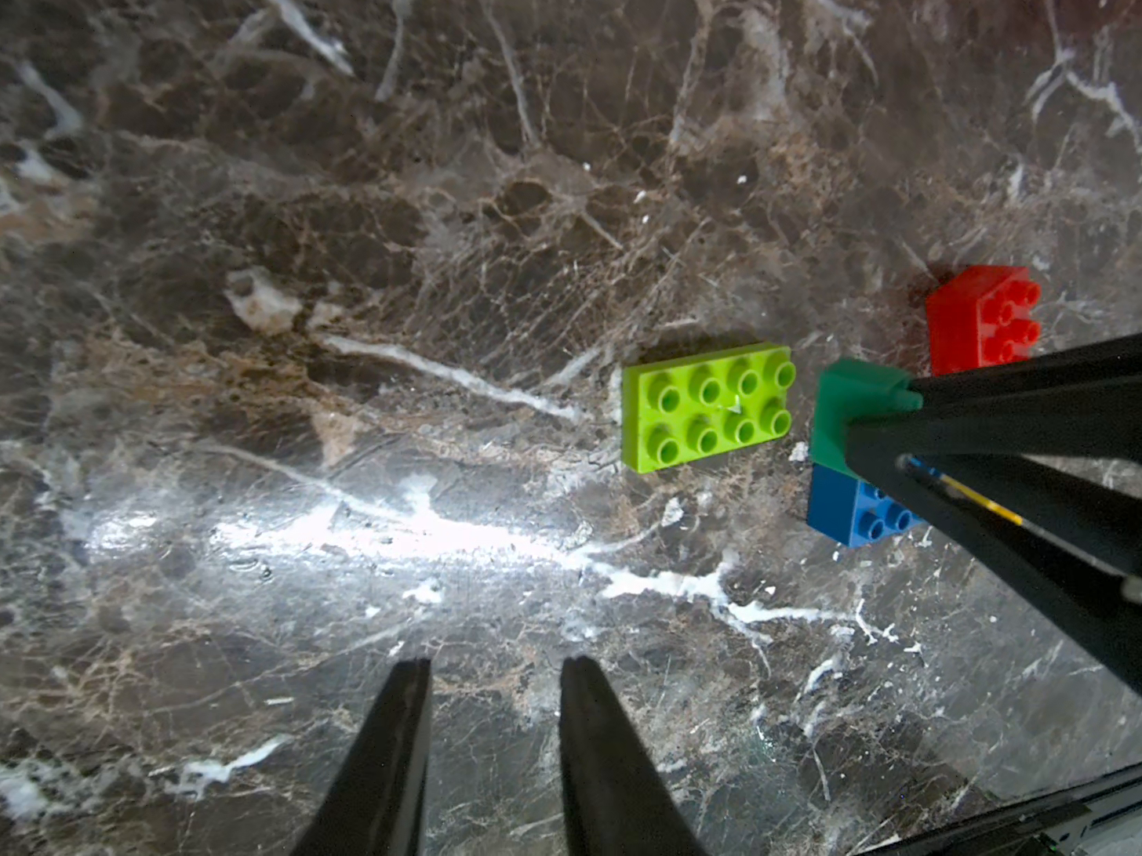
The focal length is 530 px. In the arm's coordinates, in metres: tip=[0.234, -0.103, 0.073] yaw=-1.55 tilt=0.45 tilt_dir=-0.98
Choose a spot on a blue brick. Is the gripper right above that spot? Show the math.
Blue brick: pixel (853, 511)
Spot straight below the gripper: (408, 519)
Error right in the picture ~ 0.169 m
Error up in the picture ~ -0.021 m
Picture right, in the arm's axes = (cos(yaw), sin(yaw)) = (cos(-1.55), sin(-1.55)) = (0.021, -1.000)
Picture up, in the arm's axes = (-sin(yaw), cos(yaw)) = (1.000, 0.021)
Move = error right * picture right + error up * picture up = 0.169 * (0.021, -1.000) + (-0.021) * (1.000, 0.021) = (-0.017, -0.169) m
Goal = tip + move = (0.234, -0.103) + (-0.017, -0.169) = (0.217, -0.272) m
Length of the move = sqrt((-0.017)**2 + (-0.169)**2) = 0.170 m
Lined up (within 0.02 m)? 0.170 >= 0.02, so no
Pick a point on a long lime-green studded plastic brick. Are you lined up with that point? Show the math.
Long lime-green studded plastic brick: pixel (707, 403)
Spot straight below the gripper: (408, 519)
Error right in the picture ~ 0.095 m
Error up in the picture ~ 0.026 m
Picture right, in the arm's axes = (cos(yaw), sin(yaw)) = (cos(-1.55), sin(-1.55)) = (0.021, -1.000)
Picture up, in the arm's axes = (-sin(yaw), cos(yaw)) = (1.000, 0.021)
Move = error right * picture right + error up * picture up = 0.095 * (0.021, -1.000) + 0.026 * (1.000, 0.021) = (0.028, -0.094) m
Goal = tip + move = (0.234, -0.103) + (0.028, -0.094) = (0.262, -0.197) m
Length of the move = sqrt(0.028**2 + (-0.094)**2) = 0.098 m
Lined up (within 0.02 m)? 0.098 >= 0.02, so no
